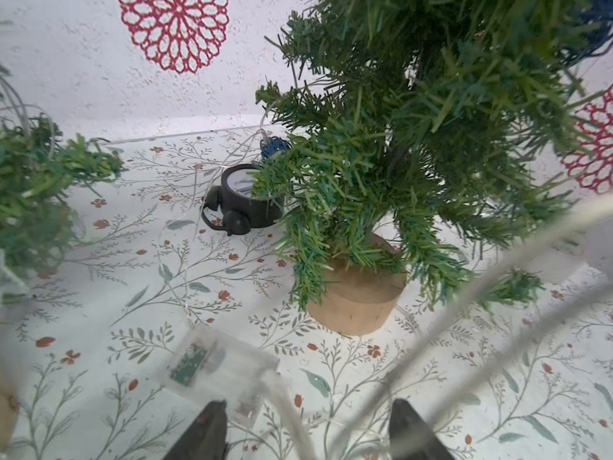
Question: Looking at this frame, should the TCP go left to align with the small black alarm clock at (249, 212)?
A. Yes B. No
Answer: A.

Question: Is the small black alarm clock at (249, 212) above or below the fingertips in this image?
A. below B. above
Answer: B.

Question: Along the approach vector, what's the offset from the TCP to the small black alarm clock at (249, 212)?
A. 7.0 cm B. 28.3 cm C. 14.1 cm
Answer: B.

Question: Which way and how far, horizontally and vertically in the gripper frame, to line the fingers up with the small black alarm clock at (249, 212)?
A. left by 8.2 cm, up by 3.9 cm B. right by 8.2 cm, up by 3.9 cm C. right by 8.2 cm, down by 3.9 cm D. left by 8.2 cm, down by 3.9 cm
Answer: D.

